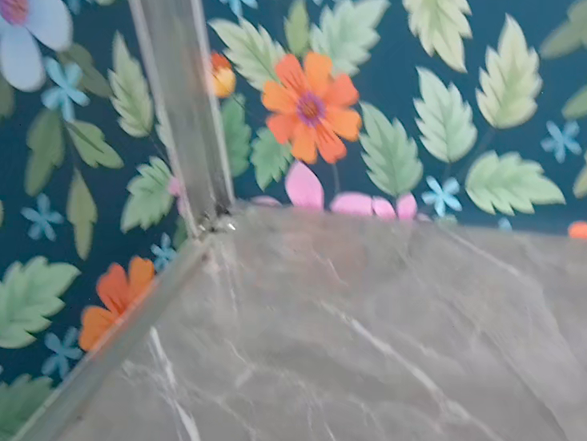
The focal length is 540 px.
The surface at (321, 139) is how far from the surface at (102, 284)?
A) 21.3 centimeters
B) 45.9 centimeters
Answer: A
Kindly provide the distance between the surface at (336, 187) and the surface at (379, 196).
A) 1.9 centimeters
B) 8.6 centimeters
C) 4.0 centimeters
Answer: C
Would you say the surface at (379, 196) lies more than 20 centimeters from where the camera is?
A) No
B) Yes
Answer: B
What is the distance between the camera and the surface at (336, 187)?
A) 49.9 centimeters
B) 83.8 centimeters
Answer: A
